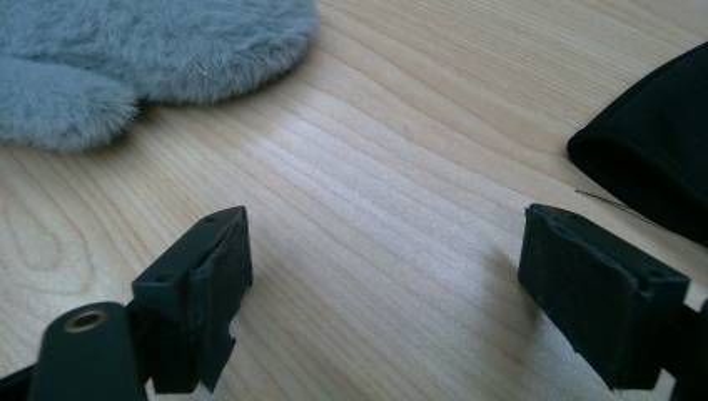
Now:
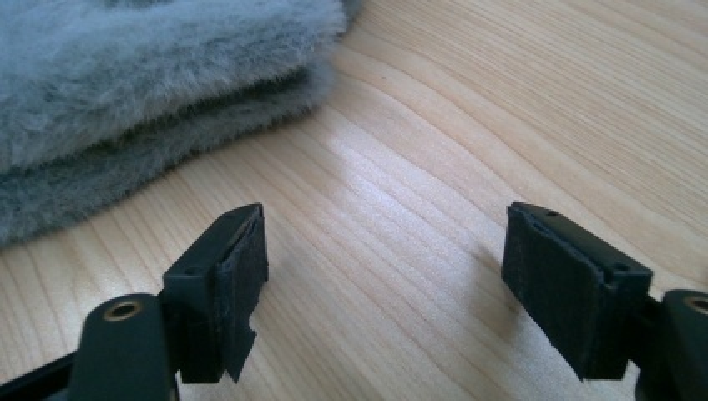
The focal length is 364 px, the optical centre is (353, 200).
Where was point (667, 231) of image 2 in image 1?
[530, 120]
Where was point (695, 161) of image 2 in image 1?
[556, 66]
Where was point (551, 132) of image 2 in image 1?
[436, 54]
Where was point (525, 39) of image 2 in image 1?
out of view
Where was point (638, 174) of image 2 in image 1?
[509, 80]
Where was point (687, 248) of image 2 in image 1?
[545, 130]
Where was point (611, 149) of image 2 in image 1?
[487, 63]
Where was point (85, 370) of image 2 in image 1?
on the gripper
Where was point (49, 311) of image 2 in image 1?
out of view
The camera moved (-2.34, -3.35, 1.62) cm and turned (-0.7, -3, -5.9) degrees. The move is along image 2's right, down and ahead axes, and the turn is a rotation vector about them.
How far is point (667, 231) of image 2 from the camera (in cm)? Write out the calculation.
Same point in image 1: (530, 120)
Lens distortion: small
Without the rotation = (530, 120) rotated by (0.7, 3, 5.9) degrees = (563, 133)
Disparity in x = 563 − 667 = -104 px
Pixels from centre = 563 − 353 = 210 px
Depth = (focal length × move right − pixels from centre × move ahead) ÷ disparity = (364 × (-2.34) − 210 × 1.62) ÷ (-104) = (-851.76 − 340.2) ÷ (-104) = -1191.96 ÷ (-104) = 11.5 cm
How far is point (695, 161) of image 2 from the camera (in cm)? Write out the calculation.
Same point in image 1: (556, 66)
Lens distortion: small
Without the rotation = (556, 66) rotated by (0.7, 3, 5.9) degrees = (596, 80)
Disparity in x = 596 − 695 = -99 px
Pixels from centre = 596 − 353 = 243 px
Depth = (focal length × move right − pixels from centre × move ahead) ÷ disparity = (364 × (-2.34) − 243 × 1.62) ÷ (-99) = (-851.76 − 393.66) ÷ (-99) = -1245.42 ÷ (-99) = 12.6 cm
